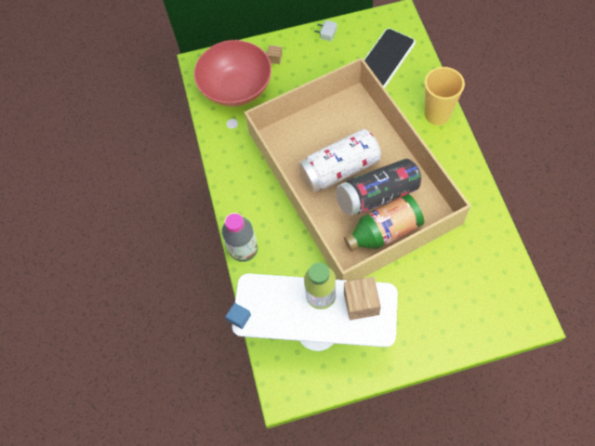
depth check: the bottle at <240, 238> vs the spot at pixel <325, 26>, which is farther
spot at pixel <325, 26>
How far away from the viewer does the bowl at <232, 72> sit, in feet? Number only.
4.6
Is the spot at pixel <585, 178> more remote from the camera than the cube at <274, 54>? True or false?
True.
